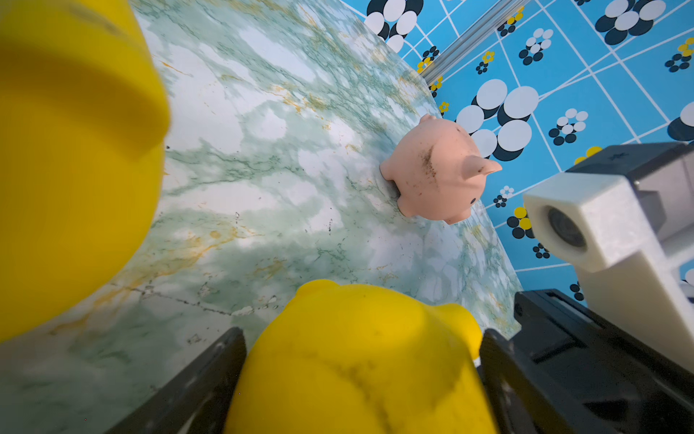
The gripper is lined up with the pale pink piggy bank at (x=437, y=167) once it moves 8.5cm right and 0.3cm up.
The distance from the fingertips to the yellow piggy bank at (x=360, y=362) is 2.3cm.
